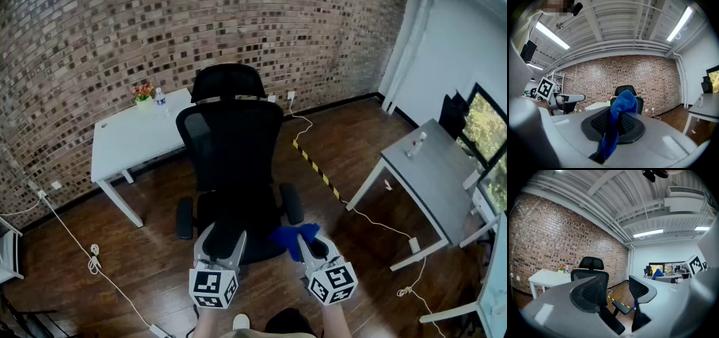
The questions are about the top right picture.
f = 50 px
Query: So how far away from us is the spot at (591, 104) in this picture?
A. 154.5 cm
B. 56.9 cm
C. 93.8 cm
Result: A
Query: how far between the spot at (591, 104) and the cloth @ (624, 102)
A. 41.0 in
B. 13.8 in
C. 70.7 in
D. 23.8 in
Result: C
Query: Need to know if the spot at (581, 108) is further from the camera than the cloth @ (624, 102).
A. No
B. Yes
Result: B
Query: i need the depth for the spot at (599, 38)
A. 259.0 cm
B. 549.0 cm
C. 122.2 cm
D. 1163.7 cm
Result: C
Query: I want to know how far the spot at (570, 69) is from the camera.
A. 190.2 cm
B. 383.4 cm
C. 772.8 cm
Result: A
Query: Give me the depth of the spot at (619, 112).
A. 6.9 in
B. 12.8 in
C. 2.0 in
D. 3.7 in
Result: D
